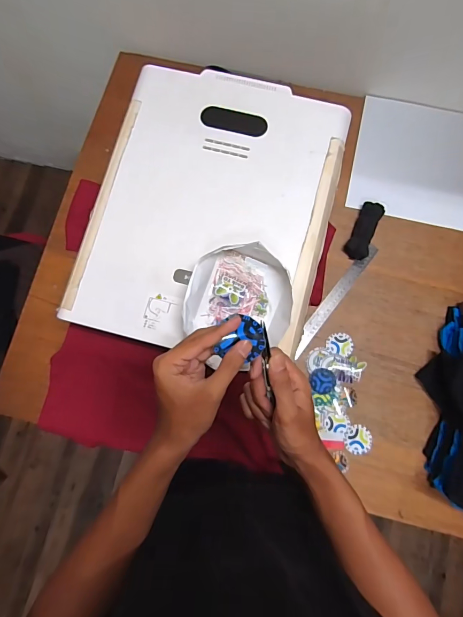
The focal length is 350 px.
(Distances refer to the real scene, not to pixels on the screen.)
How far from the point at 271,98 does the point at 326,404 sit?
23.52 inches

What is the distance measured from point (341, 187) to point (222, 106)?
317mm

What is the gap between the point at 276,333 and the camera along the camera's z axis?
55.1 cm

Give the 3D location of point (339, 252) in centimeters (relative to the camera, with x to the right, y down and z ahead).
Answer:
(23.7, -12.2, 77.2)

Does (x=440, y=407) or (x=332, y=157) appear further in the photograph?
(x=440, y=407)

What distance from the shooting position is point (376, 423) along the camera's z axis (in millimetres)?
711

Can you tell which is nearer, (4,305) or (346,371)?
(346,371)

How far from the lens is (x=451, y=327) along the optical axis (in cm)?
71.2

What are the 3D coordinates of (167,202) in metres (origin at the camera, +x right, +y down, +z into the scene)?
(-0.113, -0.186, 0.620)

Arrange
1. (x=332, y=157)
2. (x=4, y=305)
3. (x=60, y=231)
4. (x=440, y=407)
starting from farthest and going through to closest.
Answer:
1. (x=4, y=305)
2. (x=60, y=231)
3. (x=440, y=407)
4. (x=332, y=157)

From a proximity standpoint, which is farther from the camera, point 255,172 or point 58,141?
point 58,141

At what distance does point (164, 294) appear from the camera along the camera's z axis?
23.30 inches

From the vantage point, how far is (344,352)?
0.733 metres

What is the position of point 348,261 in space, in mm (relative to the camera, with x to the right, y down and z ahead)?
(255, -103, 768)

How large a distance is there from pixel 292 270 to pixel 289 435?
30.1 cm

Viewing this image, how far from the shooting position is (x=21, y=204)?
1.739 m

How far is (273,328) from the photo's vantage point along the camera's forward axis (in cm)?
56.3

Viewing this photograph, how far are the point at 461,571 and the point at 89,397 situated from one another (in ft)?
5.214

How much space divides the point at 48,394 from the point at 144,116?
1.877ft

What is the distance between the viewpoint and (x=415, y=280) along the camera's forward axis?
0.763 meters

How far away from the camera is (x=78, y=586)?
1.076 feet

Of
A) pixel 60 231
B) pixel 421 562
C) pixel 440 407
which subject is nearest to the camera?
pixel 440 407

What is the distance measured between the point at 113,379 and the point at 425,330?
0.650m
